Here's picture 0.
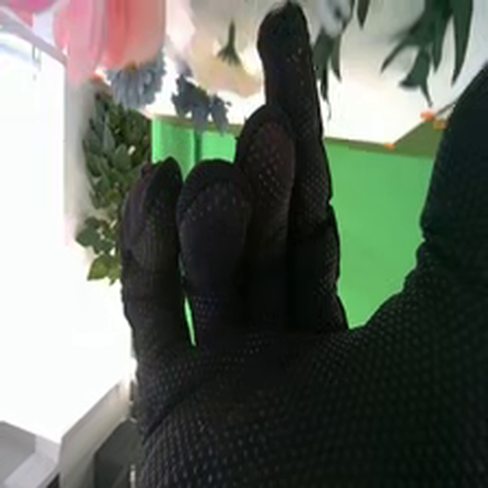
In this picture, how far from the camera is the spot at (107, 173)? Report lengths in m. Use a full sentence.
The spot at (107, 173) has a depth from the camera of 2.32 metres.
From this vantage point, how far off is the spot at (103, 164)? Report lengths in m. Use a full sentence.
The depth of the spot at (103, 164) is 2.31 metres.
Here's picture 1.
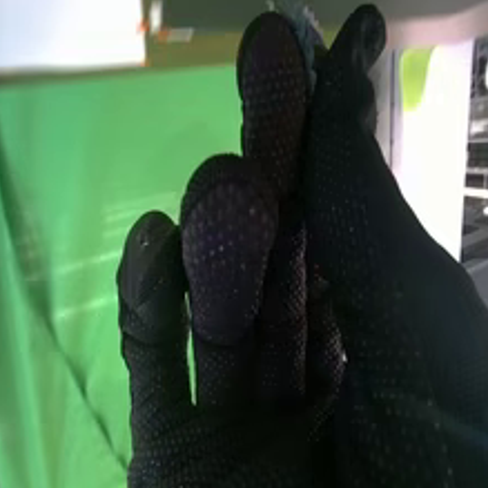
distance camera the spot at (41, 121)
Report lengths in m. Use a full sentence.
The spot at (41, 121) appears at a camera distance of 0.96 metres.
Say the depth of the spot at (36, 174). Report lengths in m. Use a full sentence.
The distance from the camera to the spot at (36, 174) is 1.00 metres.
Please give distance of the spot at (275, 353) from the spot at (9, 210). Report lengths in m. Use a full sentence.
From the spot at (275, 353) to the spot at (9, 210) it is 1.30 metres.
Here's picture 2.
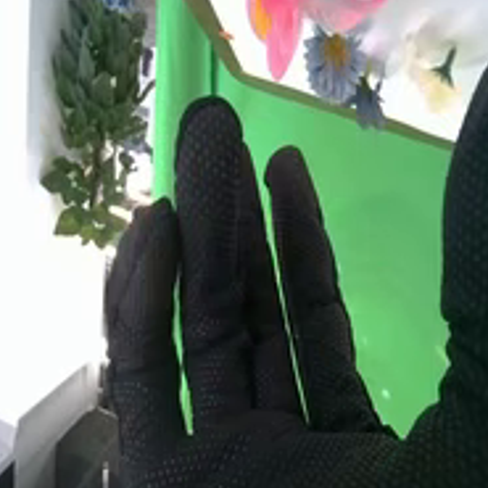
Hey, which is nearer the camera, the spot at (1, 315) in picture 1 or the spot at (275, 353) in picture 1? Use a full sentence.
Between the spot at (1, 315) in picture 1 and the spot at (275, 353) in picture 1, the one closer to the camera is the spot at (275, 353) in picture 1.
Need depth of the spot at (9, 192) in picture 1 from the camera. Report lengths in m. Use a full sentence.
The distance between the camera and the spot at (9, 192) in picture 1 comes out to 0.98 metres.
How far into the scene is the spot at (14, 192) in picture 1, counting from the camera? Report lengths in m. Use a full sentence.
The spot at (14, 192) in picture 1 sits 0.99 metres from the camera.
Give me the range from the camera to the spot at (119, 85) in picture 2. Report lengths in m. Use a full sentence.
The spot at (119, 85) in picture 2 has a depth from the camera of 2.44 metres.
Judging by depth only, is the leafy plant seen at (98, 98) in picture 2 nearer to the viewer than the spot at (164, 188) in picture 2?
no
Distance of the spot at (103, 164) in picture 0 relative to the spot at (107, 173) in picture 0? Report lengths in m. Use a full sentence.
The direct distance between the spot at (107, 173) in picture 0 and the spot at (103, 164) in picture 0 works out to 0.06 metres.
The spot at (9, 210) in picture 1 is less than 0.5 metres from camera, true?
no
